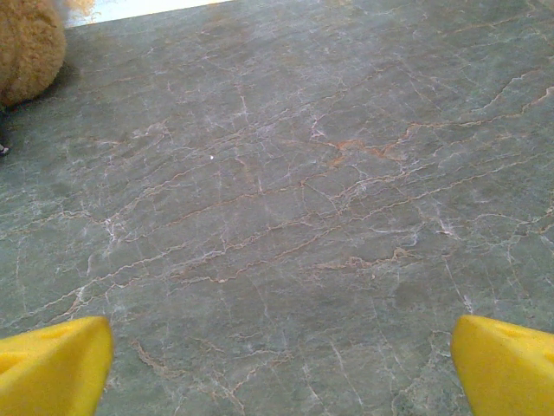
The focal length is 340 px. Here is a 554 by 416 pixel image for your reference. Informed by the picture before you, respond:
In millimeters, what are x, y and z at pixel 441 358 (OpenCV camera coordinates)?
(67, 63, 139)

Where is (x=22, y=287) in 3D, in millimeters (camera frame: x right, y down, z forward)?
(-140, 45, 182)

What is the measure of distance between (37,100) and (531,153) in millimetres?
382

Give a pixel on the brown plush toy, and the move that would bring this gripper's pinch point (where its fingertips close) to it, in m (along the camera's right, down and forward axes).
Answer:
(26, 43), offset (-0.196, -0.159, 0.165)

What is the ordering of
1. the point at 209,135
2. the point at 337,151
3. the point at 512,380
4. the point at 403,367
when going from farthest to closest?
1. the point at 209,135
2. the point at 337,151
3. the point at 403,367
4. the point at 512,380

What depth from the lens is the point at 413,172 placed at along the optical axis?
0.655 ft

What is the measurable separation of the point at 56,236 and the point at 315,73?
0.218m

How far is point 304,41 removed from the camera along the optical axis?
306 millimetres

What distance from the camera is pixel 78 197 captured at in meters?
0.219

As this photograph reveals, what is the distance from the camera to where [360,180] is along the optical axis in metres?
0.201

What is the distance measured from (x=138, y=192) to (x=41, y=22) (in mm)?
179

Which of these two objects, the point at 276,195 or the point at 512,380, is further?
the point at 276,195

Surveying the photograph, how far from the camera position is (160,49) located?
1.076 ft

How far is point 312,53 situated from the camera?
0.292 m

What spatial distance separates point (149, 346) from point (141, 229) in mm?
69

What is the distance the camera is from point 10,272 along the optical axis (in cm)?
18.9

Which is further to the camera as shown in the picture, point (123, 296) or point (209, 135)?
point (209, 135)

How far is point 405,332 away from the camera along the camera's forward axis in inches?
5.76
